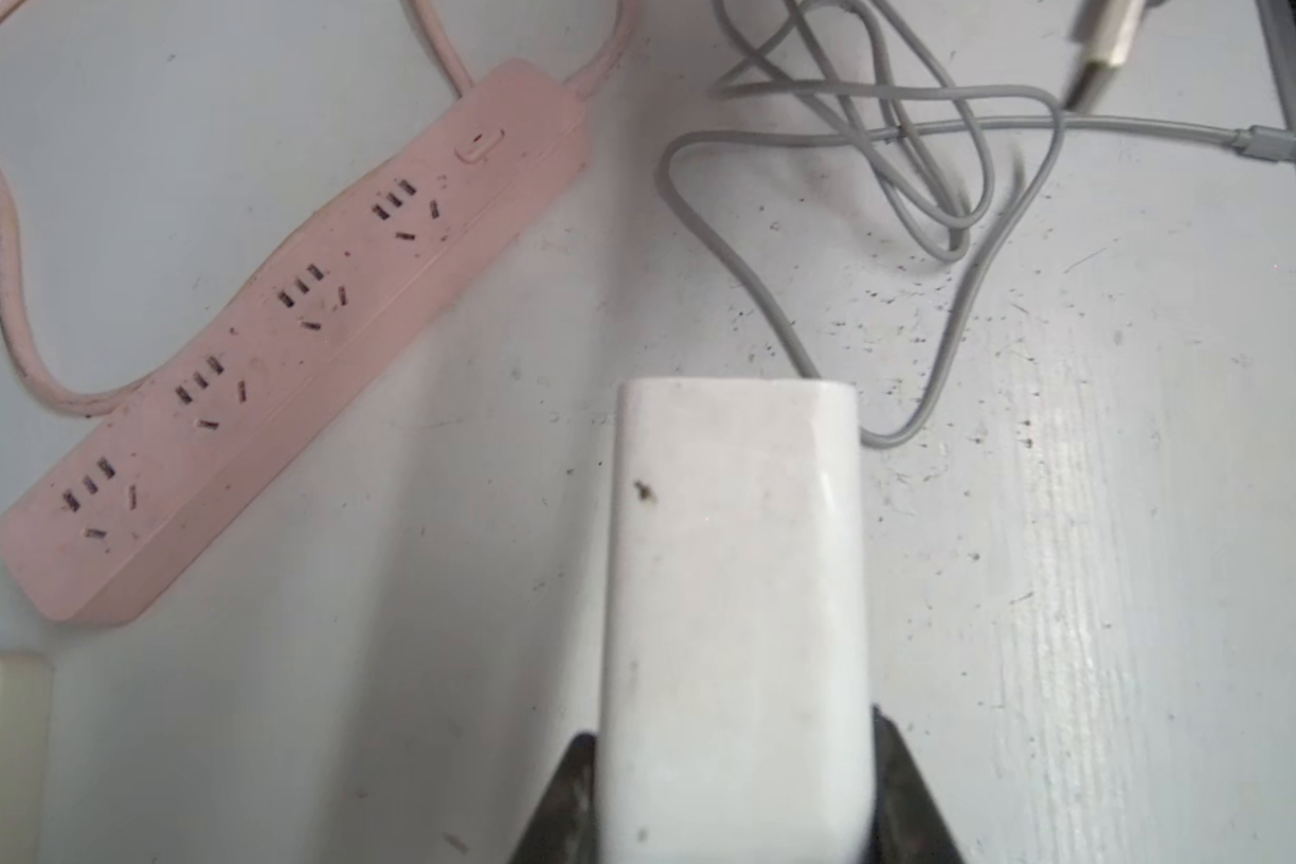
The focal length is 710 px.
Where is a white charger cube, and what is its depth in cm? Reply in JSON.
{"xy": [736, 717], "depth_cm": 7.7}
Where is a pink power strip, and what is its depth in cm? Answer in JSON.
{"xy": [137, 501], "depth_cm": 22.4}
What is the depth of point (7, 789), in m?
0.209
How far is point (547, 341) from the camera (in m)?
0.267
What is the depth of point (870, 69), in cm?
30.8
